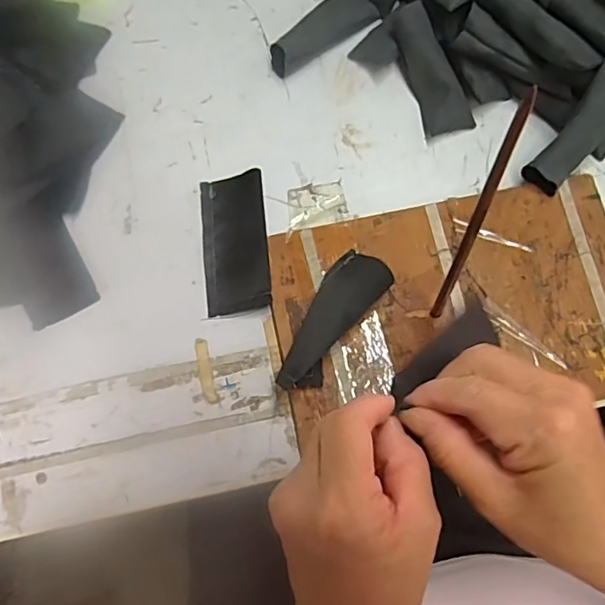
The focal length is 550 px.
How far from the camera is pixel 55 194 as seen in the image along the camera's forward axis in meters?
0.464

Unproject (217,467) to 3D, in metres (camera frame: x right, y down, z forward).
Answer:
(-0.060, 0.120, 0.390)

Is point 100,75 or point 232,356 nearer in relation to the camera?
point 232,356

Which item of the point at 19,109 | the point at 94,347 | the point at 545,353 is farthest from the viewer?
the point at 19,109

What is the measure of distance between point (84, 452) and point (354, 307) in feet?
0.730

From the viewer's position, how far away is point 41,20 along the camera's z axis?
1.676 ft

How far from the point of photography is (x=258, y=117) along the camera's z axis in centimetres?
48.2

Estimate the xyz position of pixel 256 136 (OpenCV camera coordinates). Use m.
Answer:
(-0.037, -0.138, 0.475)

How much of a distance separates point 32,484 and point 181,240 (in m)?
0.211

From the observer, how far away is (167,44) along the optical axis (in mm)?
513

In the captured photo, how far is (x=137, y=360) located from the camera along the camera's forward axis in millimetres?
421

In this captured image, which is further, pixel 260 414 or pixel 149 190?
pixel 149 190

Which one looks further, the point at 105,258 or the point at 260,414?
the point at 105,258

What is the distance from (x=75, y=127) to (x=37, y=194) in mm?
67

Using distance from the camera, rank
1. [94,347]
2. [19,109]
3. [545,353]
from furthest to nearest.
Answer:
1. [19,109]
2. [94,347]
3. [545,353]

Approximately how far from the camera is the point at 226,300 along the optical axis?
425 millimetres

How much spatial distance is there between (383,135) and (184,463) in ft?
1.018

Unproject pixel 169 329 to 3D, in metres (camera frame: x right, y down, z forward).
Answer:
(-0.101, 0.023, 0.427)

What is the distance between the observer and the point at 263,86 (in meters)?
0.491

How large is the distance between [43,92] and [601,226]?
47.0 cm

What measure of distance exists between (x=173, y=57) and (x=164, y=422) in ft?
1.050

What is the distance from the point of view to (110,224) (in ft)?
1.504

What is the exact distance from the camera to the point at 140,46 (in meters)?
0.512
